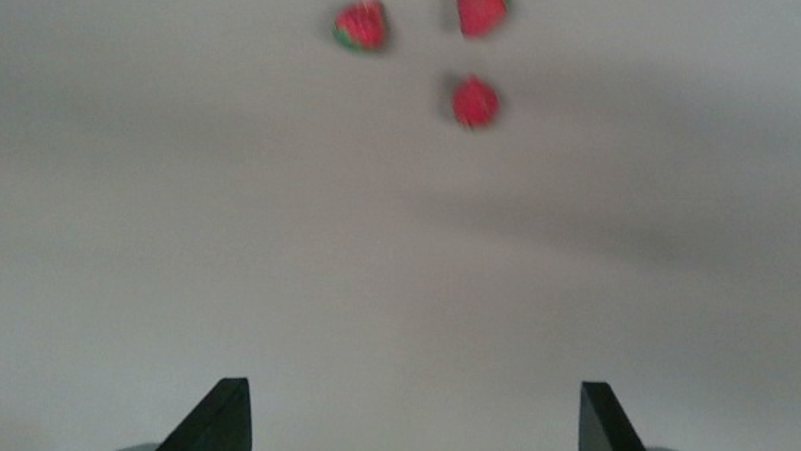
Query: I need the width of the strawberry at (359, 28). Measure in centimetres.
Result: Best guess: 3 cm.
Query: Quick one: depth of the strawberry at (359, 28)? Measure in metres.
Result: It's 0.36 m away.
